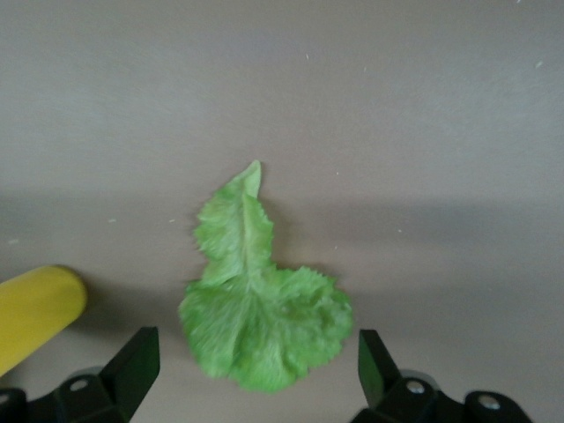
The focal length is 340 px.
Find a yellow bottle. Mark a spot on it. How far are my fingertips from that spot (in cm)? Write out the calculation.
Where the fingertips would meet: at (261, 337), depth: about 16.4 cm
Yellow bottle: at (44, 299), depth: about 21.3 cm
Forward = object depth - fingertip depth = 21.3 - 16.4 = 4.9 cm
Right of the fingertips: about -14.0 cm
Down from the fingertips: about -0.5 cm
Distance = sqrt(forward^2 + right^2 + down^2) = sqrt(4.9^2 + (-14.0)^2 + (-0.5)^2) = 14.8 cm
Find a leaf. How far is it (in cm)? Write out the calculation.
Pixel: (261, 323)
Edges: (198, 217), (303, 376)
Apparent size = sqrt((303 - 198)^2 + (376 - 217)^2) = 191 px
Physical size: about 14.5 cm
Distance = focal length * physical size / apparent size = 340 * 14.5 / 191 = 25.8 cm
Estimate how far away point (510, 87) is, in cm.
23.4
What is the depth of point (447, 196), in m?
0.245
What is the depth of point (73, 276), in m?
0.246
